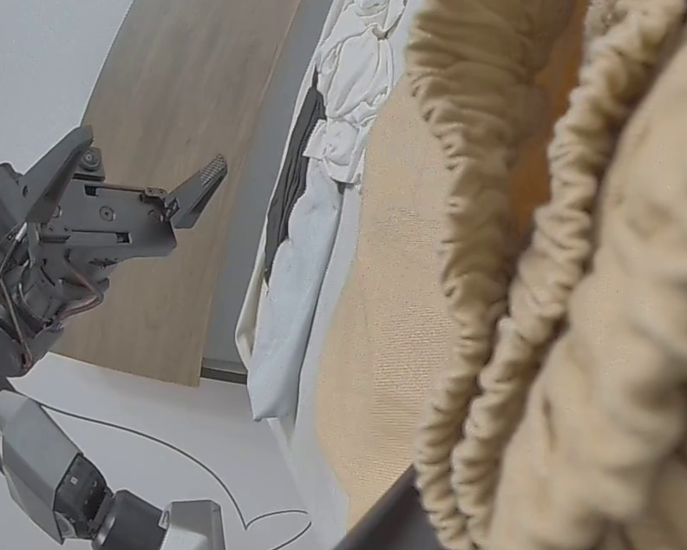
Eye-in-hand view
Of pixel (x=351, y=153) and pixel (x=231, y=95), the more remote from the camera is pixel (x=231, y=95).
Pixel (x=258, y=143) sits 107.0 centimetres from the camera.
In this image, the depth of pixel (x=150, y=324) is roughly 104.6 centimetres.
